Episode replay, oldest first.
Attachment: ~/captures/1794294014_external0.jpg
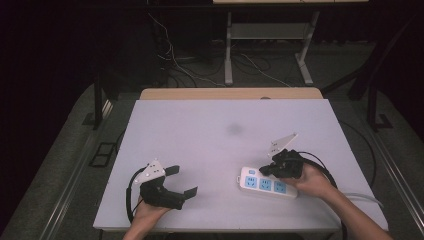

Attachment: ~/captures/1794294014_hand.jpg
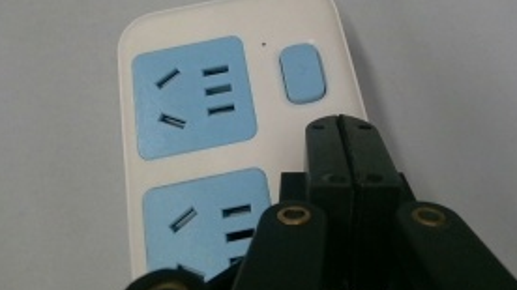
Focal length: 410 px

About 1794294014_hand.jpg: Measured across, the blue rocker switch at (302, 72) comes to 11 mm.
